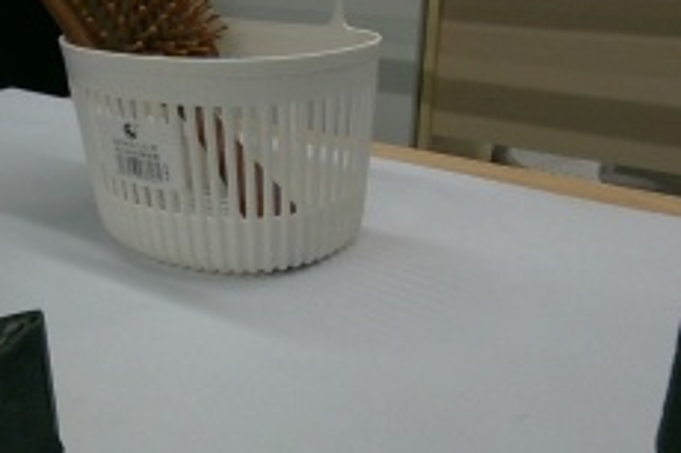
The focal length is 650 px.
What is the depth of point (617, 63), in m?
1.253
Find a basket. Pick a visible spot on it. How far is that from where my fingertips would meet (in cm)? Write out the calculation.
Where the fingertips would meet: pixel (348, 330), depth ≈ 11.2 cm
Basket: pixel (226, 137), depth ≈ 27.3 cm
Ahead = object depth − fingertip depth = 27.3 − 11.2 = 16.1 cm
Right of the fingertips ≈ -3.9 cm
Down from the fingertips ≈ -7.2 cm
Total distance = √(ahead² + right² + down²) = √(16.1² + (-3.9)² + (-7.2)²) = 18.1 cm
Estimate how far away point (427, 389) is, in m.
0.236
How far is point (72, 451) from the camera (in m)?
0.210
